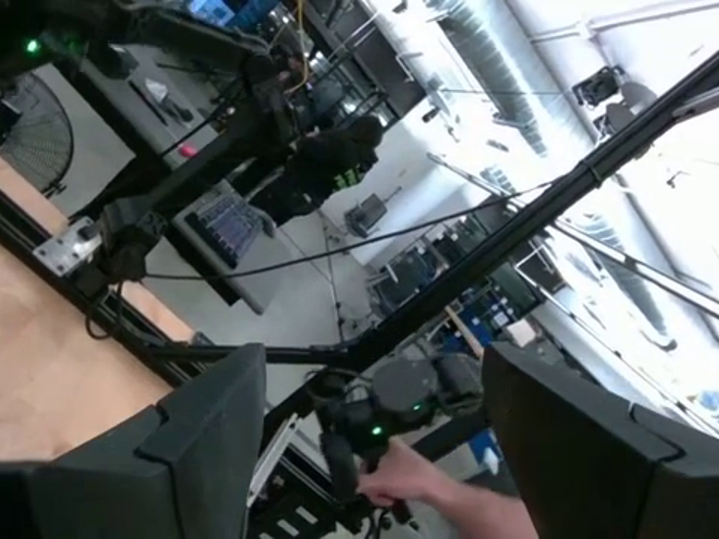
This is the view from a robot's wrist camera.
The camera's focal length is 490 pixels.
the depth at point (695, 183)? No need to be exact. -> Somewhere near 374 cm.
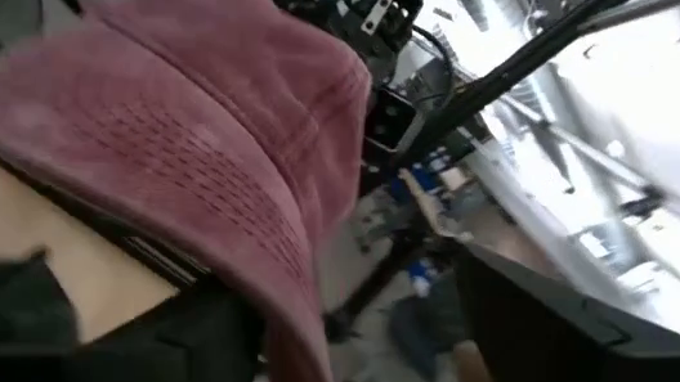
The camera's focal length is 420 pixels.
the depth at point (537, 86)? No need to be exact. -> Somewhere near 427 cm.
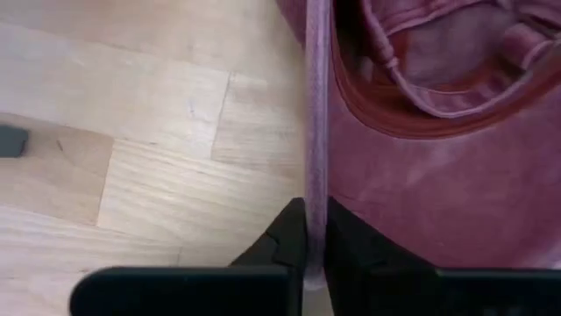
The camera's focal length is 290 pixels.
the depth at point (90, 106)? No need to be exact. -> Somewhere near 17 cm.
